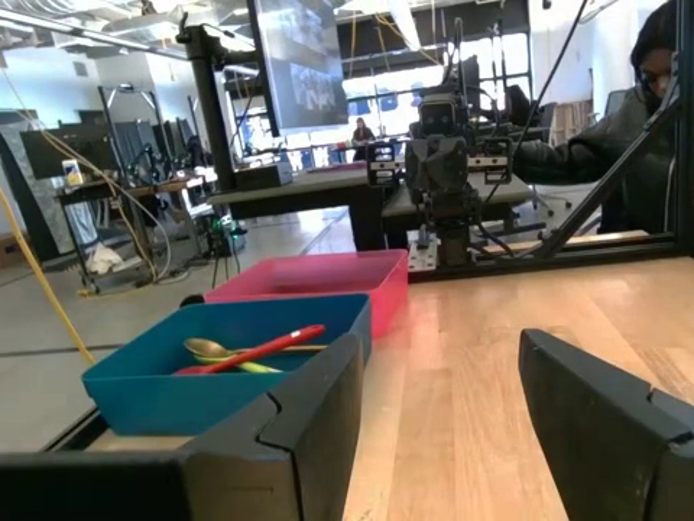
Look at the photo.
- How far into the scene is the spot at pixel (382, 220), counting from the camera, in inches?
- 43 in
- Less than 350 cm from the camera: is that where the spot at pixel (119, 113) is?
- no
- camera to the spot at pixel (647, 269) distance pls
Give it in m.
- 0.63 m
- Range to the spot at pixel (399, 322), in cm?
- 62 cm
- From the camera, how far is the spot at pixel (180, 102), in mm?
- 5527 mm
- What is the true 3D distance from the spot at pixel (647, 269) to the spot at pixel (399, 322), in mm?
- 370 mm
